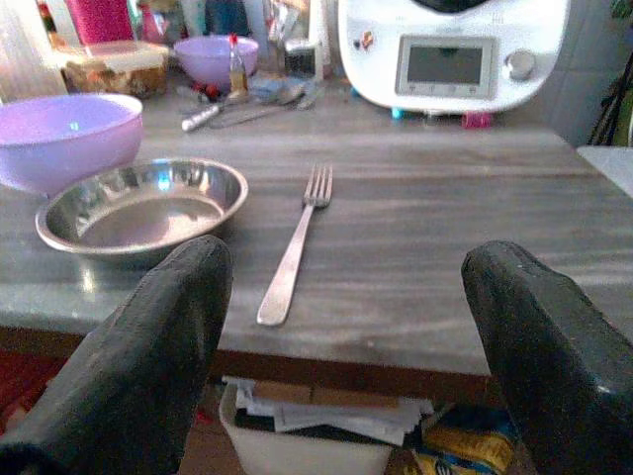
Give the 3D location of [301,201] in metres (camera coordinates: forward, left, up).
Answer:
(0.336, 0.012, 0.025)

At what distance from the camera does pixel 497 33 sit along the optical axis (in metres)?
0.506

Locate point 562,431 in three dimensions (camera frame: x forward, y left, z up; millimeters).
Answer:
(63, -40, -32)

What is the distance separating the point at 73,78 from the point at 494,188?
572 mm

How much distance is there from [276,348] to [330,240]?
96 mm

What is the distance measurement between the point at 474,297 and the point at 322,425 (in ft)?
2.136

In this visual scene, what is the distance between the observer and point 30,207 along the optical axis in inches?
12.85

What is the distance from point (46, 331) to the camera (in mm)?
236

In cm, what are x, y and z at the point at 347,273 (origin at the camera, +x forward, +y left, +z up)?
(25.7, -2.0, -2.7)

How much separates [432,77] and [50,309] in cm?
48.0

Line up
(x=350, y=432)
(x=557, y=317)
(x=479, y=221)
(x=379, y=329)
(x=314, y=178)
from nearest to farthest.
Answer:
(x=557, y=317) → (x=379, y=329) → (x=479, y=221) → (x=314, y=178) → (x=350, y=432)

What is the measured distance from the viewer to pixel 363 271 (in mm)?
258

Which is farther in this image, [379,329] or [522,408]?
[379,329]

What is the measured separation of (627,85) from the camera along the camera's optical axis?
0.677 metres

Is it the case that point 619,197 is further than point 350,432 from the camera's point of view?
No

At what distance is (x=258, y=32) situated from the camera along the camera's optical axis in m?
0.738

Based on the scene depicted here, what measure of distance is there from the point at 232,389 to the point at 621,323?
629 millimetres

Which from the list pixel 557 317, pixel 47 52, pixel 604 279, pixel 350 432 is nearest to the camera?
pixel 557 317

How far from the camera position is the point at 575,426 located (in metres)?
0.060

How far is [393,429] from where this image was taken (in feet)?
2.128

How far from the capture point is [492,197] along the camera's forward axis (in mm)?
345

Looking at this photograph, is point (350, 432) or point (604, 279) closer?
point (604, 279)

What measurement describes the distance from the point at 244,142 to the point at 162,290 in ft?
1.350
